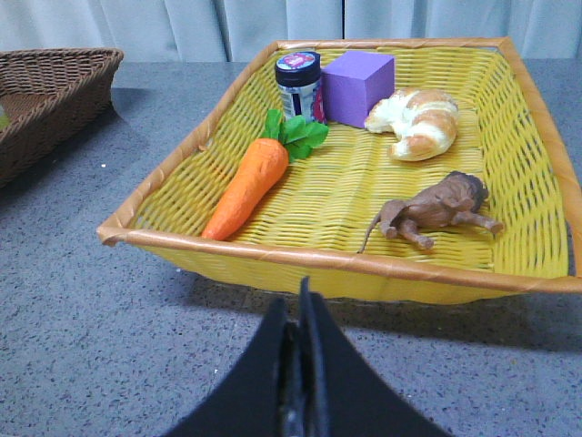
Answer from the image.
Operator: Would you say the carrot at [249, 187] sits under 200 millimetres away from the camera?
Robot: No
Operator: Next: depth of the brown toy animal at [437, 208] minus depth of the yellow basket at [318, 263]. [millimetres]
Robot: ~86 millimetres
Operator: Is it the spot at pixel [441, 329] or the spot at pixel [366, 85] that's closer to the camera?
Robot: The spot at pixel [441, 329]
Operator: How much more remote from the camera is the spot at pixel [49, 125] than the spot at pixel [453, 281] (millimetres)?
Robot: ~265 millimetres
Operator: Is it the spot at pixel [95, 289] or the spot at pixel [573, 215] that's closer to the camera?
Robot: The spot at pixel [573, 215]
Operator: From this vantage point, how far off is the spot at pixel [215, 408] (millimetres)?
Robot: ~68 millimetres
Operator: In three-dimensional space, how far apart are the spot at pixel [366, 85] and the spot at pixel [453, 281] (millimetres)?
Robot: ~278 millimetres
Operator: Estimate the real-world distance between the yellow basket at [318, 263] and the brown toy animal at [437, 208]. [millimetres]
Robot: ~131 millimetres
